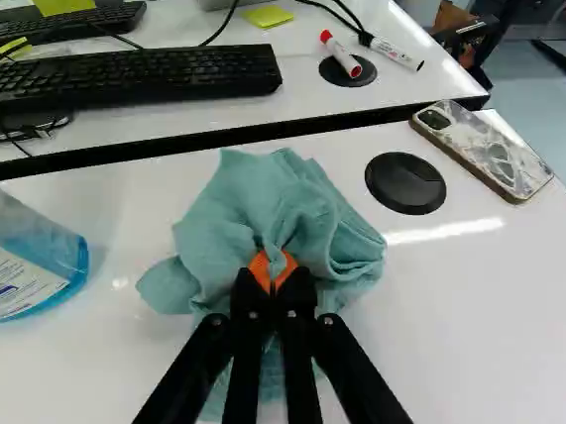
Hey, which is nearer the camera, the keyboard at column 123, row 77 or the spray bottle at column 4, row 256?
the spray bottle

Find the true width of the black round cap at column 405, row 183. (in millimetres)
91 millimetres

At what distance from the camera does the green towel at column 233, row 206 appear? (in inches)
6.3 inches

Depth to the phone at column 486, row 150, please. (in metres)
0.282 metres

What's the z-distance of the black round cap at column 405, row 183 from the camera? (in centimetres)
26.9 centimetres

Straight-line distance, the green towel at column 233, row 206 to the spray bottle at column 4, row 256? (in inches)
5.9 inches

